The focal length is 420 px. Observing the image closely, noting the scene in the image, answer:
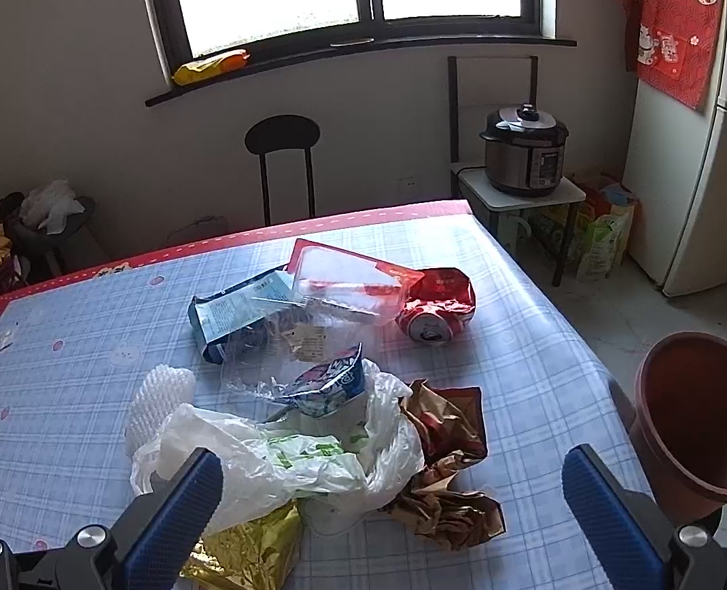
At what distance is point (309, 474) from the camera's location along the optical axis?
0.245 m

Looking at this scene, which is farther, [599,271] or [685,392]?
[599,271]

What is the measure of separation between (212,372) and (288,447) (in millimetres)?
259

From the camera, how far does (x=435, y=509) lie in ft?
0.924

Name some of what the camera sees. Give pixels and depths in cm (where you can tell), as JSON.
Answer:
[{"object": "blue packet", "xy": [237, 316], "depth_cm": 52.3}, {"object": "brown bin", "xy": [709, 421], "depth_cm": 47.1}, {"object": "fridge", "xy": [709, 129], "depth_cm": 97.1}, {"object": "white plastic bag", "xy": [281, 462]}, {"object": "crushed red can", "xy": [437, 312], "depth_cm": 45.0}, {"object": "rice cooker", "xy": [526, 159], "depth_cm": 119.0}]

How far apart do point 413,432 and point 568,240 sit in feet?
4.548

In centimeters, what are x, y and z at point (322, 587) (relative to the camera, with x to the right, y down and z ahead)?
(-3.9, 24.7, 29.2)

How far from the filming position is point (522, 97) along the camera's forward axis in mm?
1425

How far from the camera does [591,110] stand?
1.468 m

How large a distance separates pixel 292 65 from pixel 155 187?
65.5 cm

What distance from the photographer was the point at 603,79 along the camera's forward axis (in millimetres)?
1376

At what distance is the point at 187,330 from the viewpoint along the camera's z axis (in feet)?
1.855

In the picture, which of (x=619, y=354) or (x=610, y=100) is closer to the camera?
(x=619, y=354)

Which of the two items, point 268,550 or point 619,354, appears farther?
point 619,354

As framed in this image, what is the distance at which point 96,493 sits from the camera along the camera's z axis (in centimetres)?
37.8

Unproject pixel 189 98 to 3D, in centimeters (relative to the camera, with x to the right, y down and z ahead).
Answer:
(-58.7, -67.0, 121.4)

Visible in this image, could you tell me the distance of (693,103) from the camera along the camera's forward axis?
0.992 metres

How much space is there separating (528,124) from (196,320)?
111.6 cm
